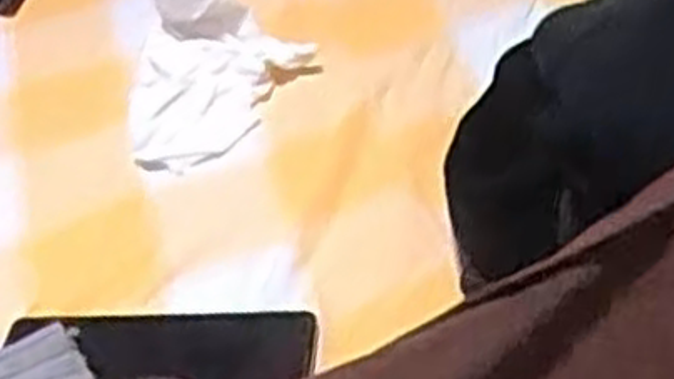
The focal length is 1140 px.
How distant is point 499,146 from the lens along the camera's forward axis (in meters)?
0.56

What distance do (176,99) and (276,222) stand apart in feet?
0.43

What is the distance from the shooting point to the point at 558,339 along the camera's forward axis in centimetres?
37.7

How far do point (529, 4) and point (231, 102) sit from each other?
20.8 centimetres

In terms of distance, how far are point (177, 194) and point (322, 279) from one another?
0.12 metres

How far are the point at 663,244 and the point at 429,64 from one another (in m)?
0.44

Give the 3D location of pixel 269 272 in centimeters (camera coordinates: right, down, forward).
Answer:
(-3.8, 4.6, 63.9)

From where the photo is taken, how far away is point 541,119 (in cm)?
51.3

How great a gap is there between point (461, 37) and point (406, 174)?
0.515 feet

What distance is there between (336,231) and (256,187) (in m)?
0.07

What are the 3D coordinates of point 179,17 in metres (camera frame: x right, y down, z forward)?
(-0.111, -0.122, 0.802)

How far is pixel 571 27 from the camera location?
19.02 inches

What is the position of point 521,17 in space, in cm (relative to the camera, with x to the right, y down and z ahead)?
(12.2, -11.4, 74.6)

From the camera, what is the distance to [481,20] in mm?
760

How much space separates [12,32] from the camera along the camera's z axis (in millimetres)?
862

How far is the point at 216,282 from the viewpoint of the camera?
2.064 ft

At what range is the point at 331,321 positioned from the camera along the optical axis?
625 millimetres

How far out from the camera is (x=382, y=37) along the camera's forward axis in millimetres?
814
